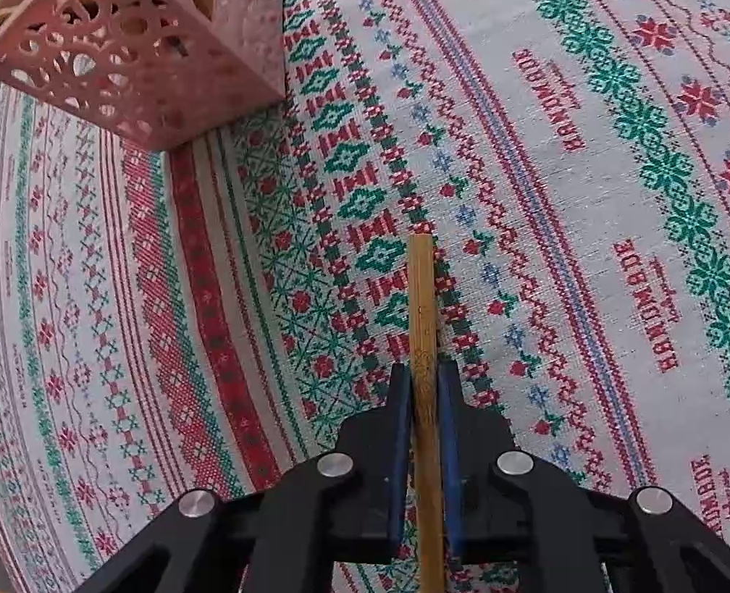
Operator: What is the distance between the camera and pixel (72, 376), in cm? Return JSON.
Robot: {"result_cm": 18.5}
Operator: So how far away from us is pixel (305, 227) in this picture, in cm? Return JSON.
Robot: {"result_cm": 14.3}
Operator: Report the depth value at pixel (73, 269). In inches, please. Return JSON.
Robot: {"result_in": 7.5}
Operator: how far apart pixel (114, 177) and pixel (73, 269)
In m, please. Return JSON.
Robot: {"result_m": 0.051}
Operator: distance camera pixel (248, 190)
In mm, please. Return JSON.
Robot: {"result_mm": 153}
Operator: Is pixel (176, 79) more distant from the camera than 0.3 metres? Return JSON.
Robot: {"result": false}
